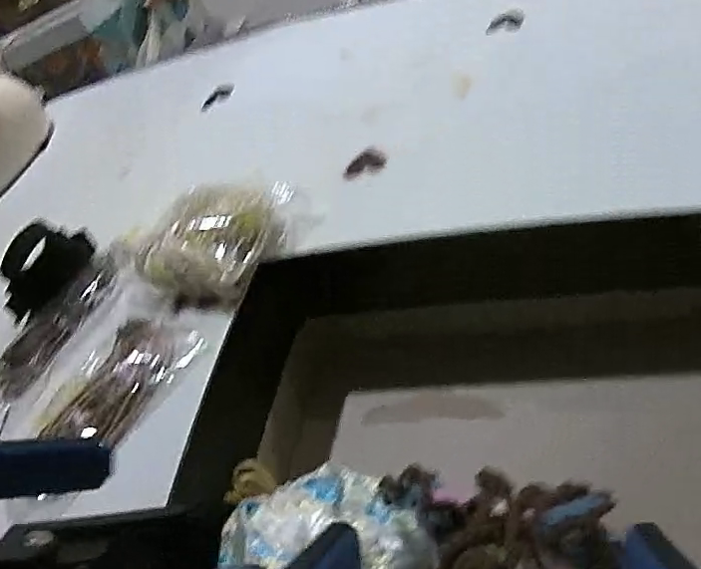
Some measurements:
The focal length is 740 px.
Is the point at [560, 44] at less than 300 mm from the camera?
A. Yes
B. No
B. No
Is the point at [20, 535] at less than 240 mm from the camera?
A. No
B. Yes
B. Yes
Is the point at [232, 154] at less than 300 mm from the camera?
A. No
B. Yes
A. No
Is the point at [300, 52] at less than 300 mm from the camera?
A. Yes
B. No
B. No
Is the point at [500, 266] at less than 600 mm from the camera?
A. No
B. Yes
B. Yes
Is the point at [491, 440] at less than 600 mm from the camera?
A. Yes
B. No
A. Yes
